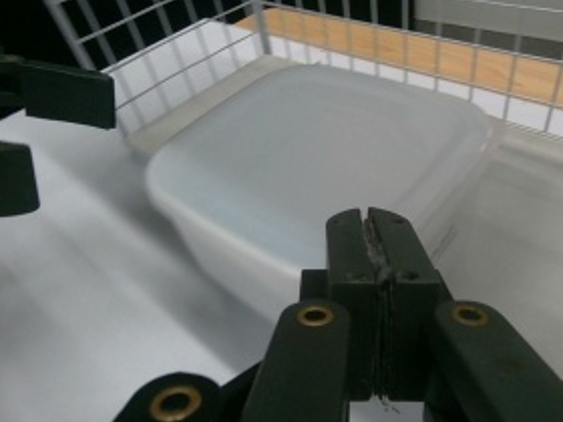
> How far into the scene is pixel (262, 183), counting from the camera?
Roughly 172 mm from the viewpoint.
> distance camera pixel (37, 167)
371 mm or so.
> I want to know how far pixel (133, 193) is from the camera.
Looks like 320 mm.
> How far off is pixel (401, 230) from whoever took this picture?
Roughly 95 mm from the viewpoint.
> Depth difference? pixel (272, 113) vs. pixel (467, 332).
Pixel (272, 113) is 141 mm farther back.
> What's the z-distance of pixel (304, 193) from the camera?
It's roughly 165 mm from the lens.
